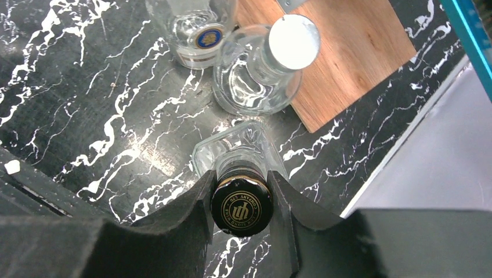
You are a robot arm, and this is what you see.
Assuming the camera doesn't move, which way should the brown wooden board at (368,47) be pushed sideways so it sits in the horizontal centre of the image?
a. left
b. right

a

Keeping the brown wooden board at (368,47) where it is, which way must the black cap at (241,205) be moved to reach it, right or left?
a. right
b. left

a

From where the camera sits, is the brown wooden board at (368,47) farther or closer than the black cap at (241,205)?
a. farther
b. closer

a

